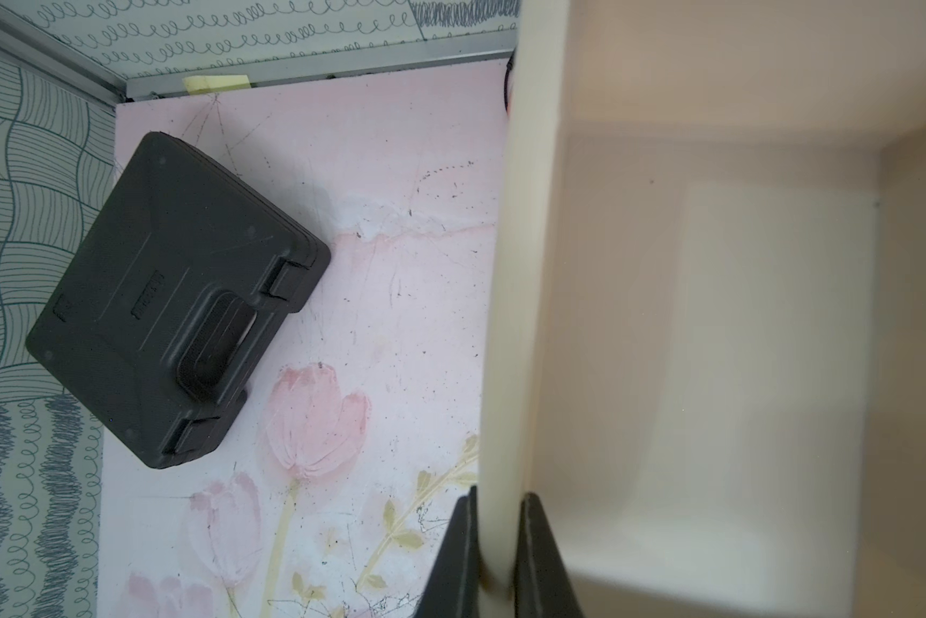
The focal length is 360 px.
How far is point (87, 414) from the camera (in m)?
0.413
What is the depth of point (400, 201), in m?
0.358
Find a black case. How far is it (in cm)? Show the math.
Pixel: (193, 269)
Edge pixels: (77, 249), (258, 359)
Span in pixels = sqrt((258 - 77)^2 + (359 - 249)^2) = 212 px
Physical span ≈ 18.7 cm
Distance from the camera = focal length * physical span / span in pixels = 360 * 18.7 / 212 = 31.8 cm
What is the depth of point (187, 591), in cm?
36.8
